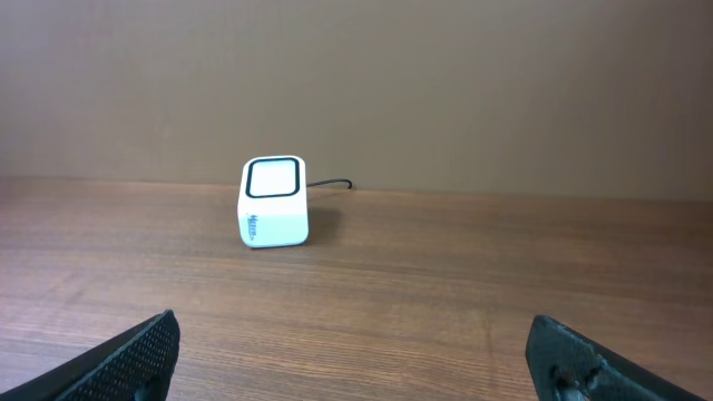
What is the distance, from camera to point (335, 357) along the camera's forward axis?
317 millimetres

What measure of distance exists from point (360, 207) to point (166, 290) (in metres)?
0.296

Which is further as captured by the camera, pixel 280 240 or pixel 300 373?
pixel 280 240

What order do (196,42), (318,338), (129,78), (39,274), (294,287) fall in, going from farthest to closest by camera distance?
1. (129,78)
2. (196,42)
3. (39,274)
4. (294,287)
5. (318,338)

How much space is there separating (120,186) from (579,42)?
81.5 cm

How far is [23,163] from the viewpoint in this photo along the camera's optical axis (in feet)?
2.463

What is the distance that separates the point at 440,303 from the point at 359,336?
0.312ft

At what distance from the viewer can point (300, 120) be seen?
0.610m

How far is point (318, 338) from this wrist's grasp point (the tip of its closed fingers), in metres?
0.263

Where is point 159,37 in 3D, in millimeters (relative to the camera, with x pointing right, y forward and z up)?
(-316, 587, 266)

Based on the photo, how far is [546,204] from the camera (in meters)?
0.570

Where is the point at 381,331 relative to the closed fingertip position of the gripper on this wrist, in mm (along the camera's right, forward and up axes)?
(27, 248, -90)

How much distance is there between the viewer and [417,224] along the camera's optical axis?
20.65 inches

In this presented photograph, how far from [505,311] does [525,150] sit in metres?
0.307

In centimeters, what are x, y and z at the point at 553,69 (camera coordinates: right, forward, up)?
(28.6, 51.3, 18.6)

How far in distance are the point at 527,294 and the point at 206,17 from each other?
1.949 ft

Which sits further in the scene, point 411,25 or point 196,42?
point 196,42

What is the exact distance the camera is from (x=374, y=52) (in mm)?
544

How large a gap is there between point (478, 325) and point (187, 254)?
14.39 inches

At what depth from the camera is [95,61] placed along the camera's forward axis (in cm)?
62.5

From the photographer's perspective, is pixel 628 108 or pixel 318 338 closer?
pixel 318 338

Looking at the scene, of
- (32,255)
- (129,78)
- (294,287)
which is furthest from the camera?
(129,78)

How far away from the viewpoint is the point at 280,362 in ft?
1.030

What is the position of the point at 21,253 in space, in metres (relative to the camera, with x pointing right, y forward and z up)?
(-0.452, 0.489, -0.073)

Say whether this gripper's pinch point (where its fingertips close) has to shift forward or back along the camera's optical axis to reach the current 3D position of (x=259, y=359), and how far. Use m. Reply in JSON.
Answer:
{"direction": "forward", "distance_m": 0.222}

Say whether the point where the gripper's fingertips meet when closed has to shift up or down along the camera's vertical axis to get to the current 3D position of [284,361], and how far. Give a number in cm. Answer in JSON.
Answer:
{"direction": "down", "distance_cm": 10.7}

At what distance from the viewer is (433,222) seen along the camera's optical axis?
0.530 metres
